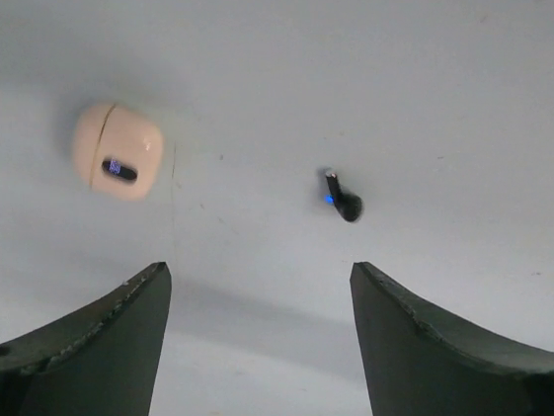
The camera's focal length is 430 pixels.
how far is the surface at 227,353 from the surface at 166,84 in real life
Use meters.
Somewhere around 0.238 m.
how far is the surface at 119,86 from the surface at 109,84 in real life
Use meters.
Somewhere around 0.006 m.
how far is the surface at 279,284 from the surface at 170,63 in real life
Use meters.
Somewhere around 0.161 m.
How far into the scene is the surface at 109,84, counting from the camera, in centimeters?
The camera is 21.1 cm from the surface at 109,84.
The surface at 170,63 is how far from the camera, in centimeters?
The depth is 20.0 cm.
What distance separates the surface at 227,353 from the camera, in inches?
That's 14.1 in.
